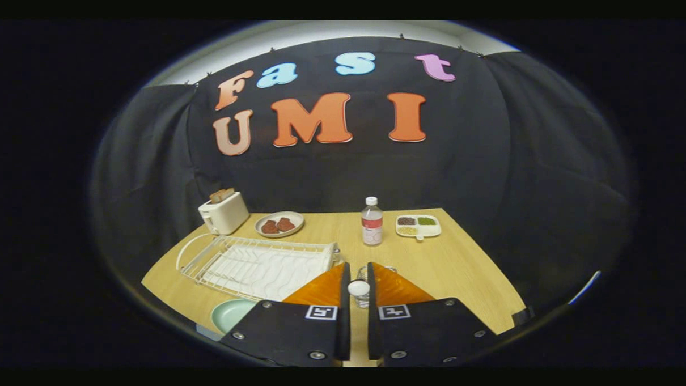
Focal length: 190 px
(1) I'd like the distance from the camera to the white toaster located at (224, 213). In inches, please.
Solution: About 25 inches.
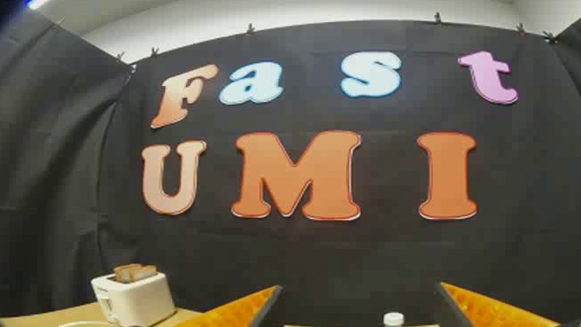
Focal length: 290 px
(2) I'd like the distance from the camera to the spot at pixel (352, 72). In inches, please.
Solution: About 35 inches.
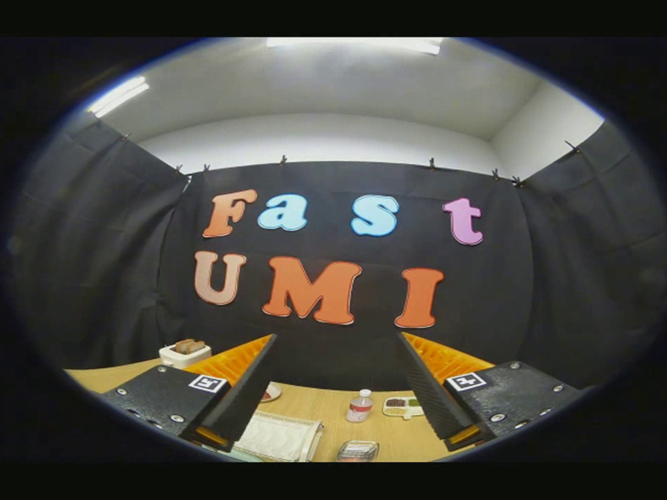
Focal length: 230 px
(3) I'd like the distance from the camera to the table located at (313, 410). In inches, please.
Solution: About 23 inches.
